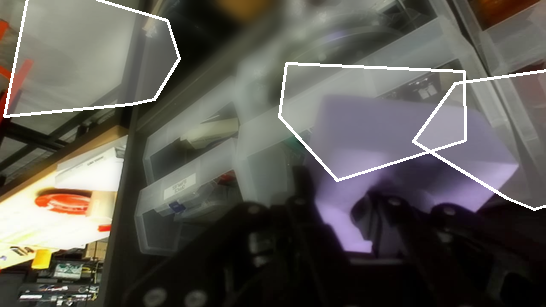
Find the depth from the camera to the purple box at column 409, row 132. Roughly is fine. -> 13 centimeters
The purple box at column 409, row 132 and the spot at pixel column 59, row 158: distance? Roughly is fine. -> 124 centimeters
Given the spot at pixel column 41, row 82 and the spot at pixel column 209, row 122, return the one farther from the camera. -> the spot at pixel column 41, row 82
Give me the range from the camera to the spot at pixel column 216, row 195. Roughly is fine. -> 54 centimeters
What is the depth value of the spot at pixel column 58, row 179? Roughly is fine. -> 101 centimeters
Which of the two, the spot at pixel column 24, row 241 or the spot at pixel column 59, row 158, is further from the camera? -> the spot at pixel column 24, row 241
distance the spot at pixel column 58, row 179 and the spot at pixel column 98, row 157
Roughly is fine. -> 25 centimeters
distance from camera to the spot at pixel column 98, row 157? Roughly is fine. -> 88 centimeters
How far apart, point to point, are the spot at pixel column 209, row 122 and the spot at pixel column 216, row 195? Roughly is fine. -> 16 centimeters
